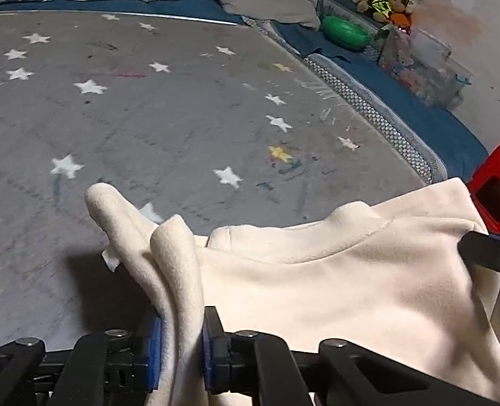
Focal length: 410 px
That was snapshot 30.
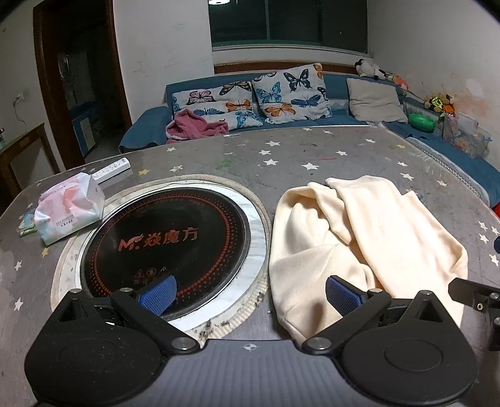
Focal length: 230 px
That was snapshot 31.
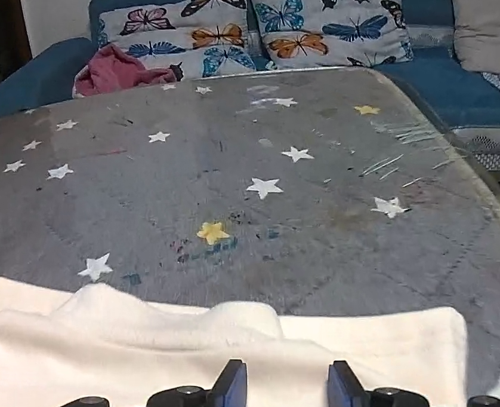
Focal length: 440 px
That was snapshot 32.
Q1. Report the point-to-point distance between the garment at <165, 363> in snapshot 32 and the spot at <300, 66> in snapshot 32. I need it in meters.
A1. My estimate is 1.580m.

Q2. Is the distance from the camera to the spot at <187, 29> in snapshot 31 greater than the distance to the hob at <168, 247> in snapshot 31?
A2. yes

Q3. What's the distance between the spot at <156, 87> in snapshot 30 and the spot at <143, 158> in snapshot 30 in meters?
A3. Around 0.119m, point to point.

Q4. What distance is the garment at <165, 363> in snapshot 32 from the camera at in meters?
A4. It's about 0.163m away.

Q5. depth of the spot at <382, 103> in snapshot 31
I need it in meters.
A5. 1.702m, roughly.

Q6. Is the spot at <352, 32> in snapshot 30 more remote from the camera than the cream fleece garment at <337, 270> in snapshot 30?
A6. yes

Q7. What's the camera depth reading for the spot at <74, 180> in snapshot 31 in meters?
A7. I'd estimate 0.290m.

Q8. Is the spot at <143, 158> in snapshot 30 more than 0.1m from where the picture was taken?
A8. yes

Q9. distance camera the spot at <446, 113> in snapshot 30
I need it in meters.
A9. I'd estimate 1.915m.

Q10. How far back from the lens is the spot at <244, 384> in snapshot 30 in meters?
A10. It's roughly 0.101m from the lens.

